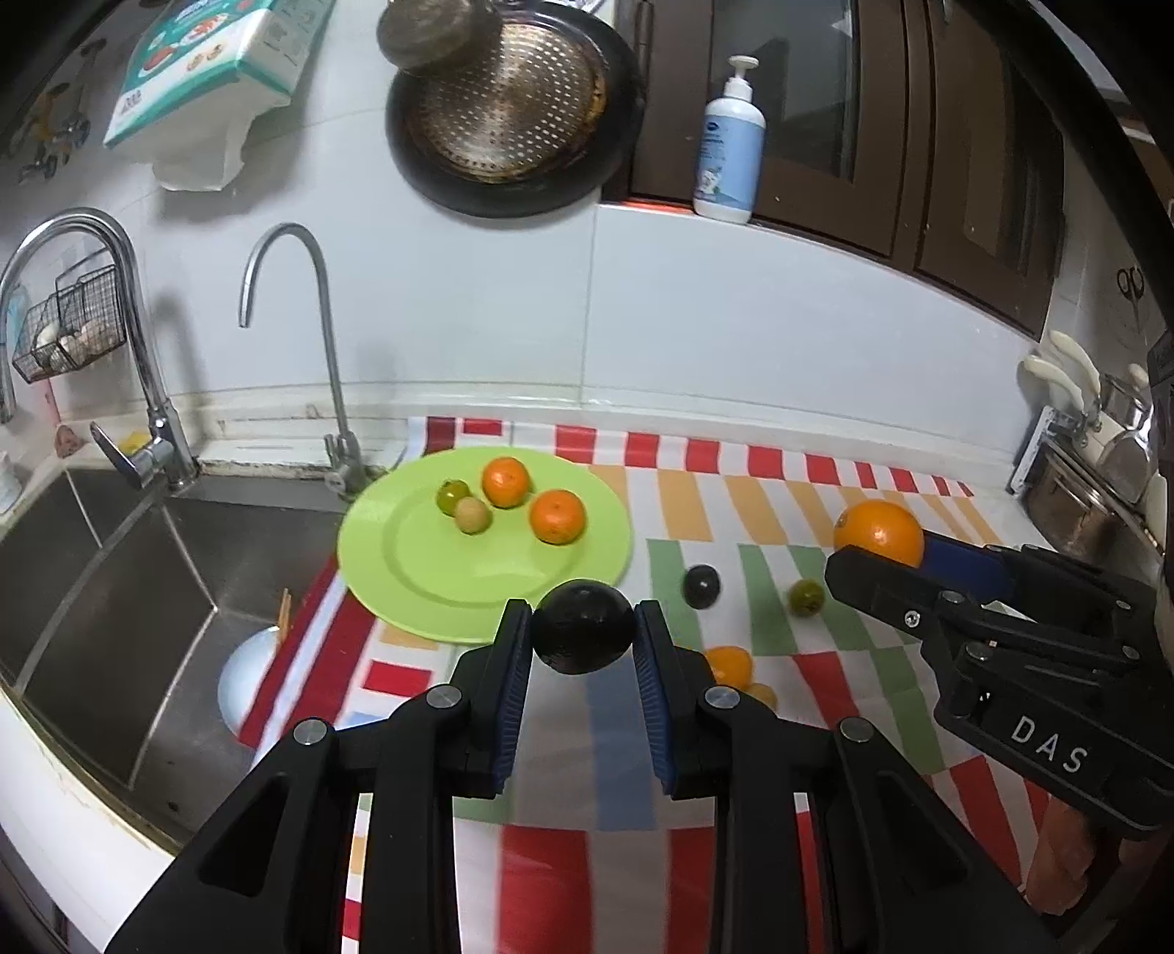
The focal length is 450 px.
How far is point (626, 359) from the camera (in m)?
0.43
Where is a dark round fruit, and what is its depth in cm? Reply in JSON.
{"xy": [584, 624], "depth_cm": 10.8}
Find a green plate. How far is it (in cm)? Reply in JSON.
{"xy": [412, 566], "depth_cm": 30.4}
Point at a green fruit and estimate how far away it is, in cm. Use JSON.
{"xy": [806, 596], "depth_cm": 28.6}
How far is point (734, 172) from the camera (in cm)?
32.1
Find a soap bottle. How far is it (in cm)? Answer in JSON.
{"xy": [728, 147], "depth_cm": 30.7}
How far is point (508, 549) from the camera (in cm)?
32.9
